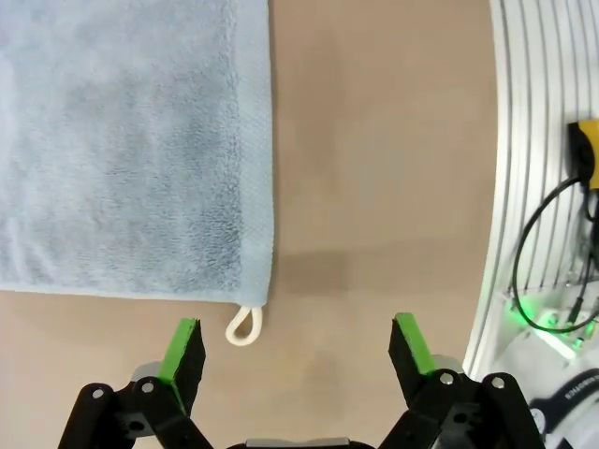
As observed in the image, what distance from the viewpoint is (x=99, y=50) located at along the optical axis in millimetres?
152

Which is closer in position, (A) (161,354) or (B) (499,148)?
(A) (161,354)

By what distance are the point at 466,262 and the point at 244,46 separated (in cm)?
18.4

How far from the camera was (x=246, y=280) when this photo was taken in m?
0.195

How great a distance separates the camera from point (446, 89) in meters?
0.168

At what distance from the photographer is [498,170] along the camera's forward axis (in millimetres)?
321

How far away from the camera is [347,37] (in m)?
0.159

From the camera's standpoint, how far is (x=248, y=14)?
0.154 m

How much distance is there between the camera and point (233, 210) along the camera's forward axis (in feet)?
0.600

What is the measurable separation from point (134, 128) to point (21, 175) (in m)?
0.094

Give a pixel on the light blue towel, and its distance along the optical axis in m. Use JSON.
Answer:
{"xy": [131, 141], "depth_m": 0.169}

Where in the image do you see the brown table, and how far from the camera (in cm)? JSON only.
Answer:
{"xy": [374, 187], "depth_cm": 18.3}

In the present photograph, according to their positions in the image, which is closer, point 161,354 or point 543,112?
point 161,354

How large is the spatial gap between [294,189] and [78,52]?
0.511ft

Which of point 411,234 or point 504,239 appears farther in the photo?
point 504,239

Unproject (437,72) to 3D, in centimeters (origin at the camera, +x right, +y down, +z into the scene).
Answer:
(7.8, -8.8, 16.5)

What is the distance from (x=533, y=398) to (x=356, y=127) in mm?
381

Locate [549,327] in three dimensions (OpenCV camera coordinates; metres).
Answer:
(0.330, 0.129, 0.347)

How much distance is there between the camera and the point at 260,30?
156mm
